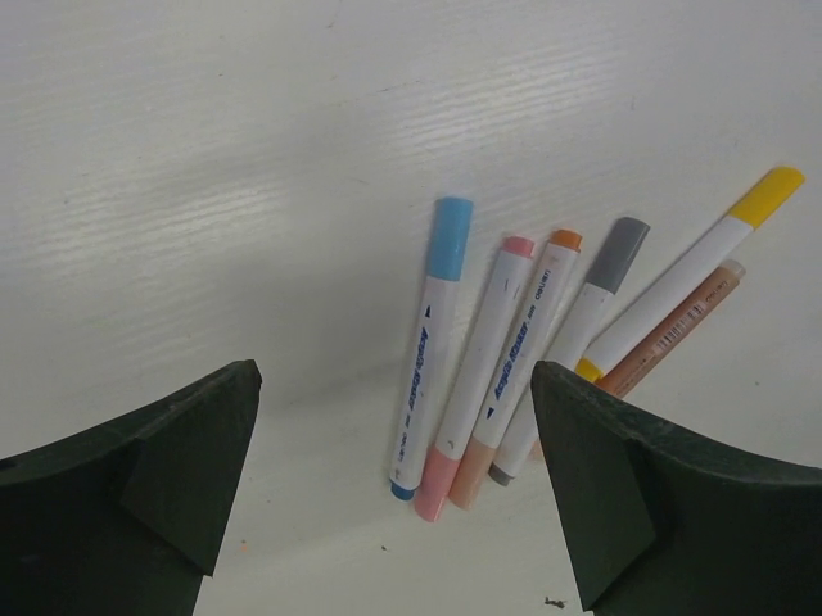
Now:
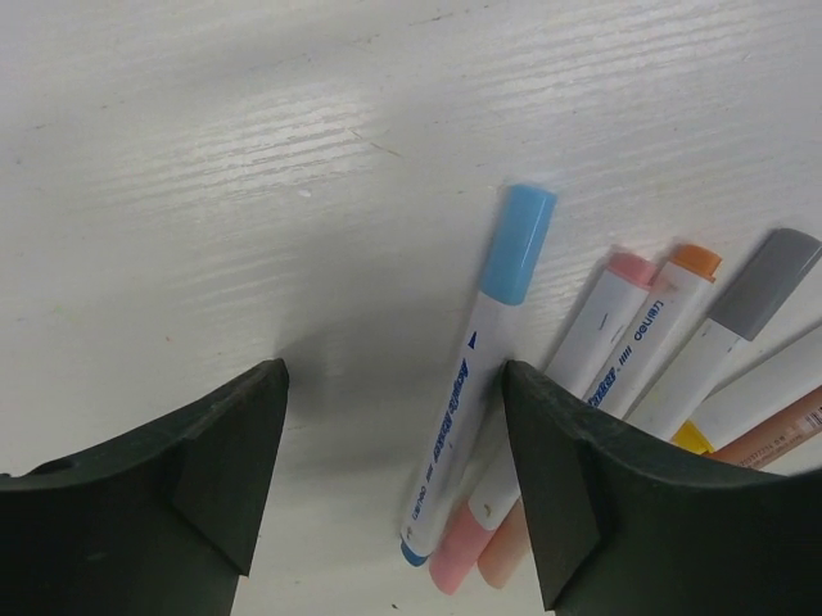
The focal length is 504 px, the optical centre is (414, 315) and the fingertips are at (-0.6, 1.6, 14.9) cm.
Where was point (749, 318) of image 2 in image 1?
[612, 278]
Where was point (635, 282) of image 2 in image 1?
[522, 255]
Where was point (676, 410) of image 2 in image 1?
[573, 349]
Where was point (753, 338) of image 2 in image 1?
[616, 291]
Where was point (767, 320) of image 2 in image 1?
[623, 277]
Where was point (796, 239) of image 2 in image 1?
[634, 224]
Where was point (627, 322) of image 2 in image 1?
[522, 284]
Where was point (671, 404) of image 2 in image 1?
[569, 346]
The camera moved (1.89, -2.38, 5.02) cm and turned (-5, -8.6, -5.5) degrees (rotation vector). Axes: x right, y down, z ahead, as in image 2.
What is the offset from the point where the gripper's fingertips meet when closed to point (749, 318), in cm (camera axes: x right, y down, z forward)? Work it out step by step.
Same point in image 1: (612, 278)
Lens distortion: small
Corrected for the turn = (612, 278) rotated by (5, 8.6, 5.5) degrees = (713, 254)
Disparity in y = 254 - 318 = -64 px
Pixels from centre = 254 - 315 = -61 px
Depth = (focal length * move down - pixels from centre * move ahead) / disparity = (504 * (-2.38) - (-61) * 5.02) / (-64) = (-1199.52 - (-306.22)) / (-64) = -893.3 / (-64) = 14.0 cm
Right of the camera = (x - centre x) * depth / focal length = (749 - 414) * 14.0 / 504 = 9.3 cm
Down from the camera = (y - centre y) * depth / focal length = (318 - 315) * 14.0 / 504 = 0.1 cm
Offset = (right, down, depth) - fingertips = (9.3, 0.1, 14.0) - (-0.6, 1.6, 14.9) = (9.9, -1.5, -0.9) cm
Between the fingers? no
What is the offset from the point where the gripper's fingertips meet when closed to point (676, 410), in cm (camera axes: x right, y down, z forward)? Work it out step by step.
Same point in image 1: (573, 349)
Lens distortion: small
Corrected for the turn = (573, 349) rotated by (5, 8.6, 5.5) degrees = (658, 325)
Disparity in y = 325 - 410 = -85 px
Pixels from centre = 325 - 315 = 10 px
Depth = (focal length * move down - pixels from centre * move ahead) / disparity = (504 * (-2.38) - 10 * 5.02) / (-85) = (-1199.52 - 50.2) / (-85) = -1249.72 / (-85) = 14.7 cm
Right of the camera = (x - centre x) * depth / focal length = (676 - 414) * 14.7 / 504 = 7.6 cm
Down from the camera = (y - centre y) * depth / focal length = (410 - 315) * 14.7 / 504 = 2.8 cm
Offset = (right, down, depth) - fingertips = (7.6, 2.8, 14.7) - (-0.6, 1.6, 14.9) = (8.2, 1.2, -0.2) cm
Between the fingers? no
